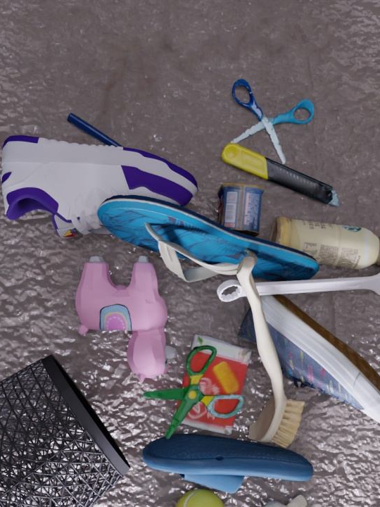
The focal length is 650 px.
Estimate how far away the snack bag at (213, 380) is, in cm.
82.8
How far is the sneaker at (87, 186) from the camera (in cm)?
78.9
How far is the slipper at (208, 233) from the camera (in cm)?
78.0
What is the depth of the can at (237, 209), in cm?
81.7
